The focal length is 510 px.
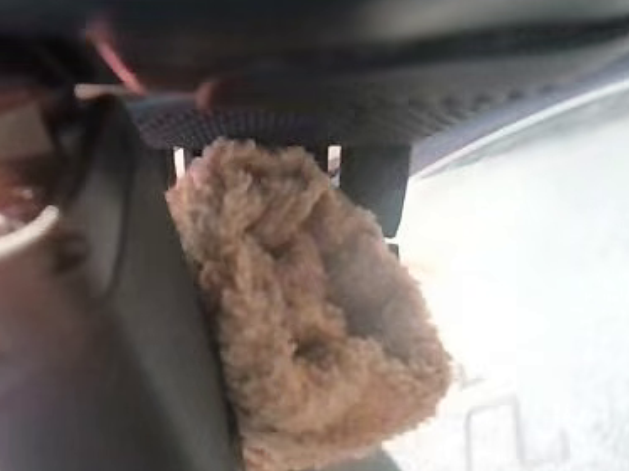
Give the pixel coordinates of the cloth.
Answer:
(305,312)

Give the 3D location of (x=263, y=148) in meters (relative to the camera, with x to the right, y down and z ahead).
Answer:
(-0.009, -0.014, 0.086)

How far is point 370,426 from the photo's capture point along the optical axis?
0.316 ft

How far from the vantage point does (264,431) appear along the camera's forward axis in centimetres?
9.0

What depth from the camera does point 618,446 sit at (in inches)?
17.77

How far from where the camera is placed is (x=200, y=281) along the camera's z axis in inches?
3.38

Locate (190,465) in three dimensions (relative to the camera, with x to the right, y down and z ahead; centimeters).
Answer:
(-1.8, 3.5, 7.2)

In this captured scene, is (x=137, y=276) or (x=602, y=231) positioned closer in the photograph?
(x=137, y=276)

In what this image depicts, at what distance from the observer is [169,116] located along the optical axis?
2.98 inches

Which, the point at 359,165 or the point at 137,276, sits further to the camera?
the point at 359,165

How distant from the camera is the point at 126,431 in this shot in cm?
6.3

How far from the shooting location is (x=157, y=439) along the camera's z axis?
0.218 ft

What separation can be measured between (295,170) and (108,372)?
0.153 ft

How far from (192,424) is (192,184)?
40 mm

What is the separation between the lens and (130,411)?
0.204ft

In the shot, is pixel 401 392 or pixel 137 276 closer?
pixel 137 276

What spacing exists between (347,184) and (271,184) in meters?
0.021
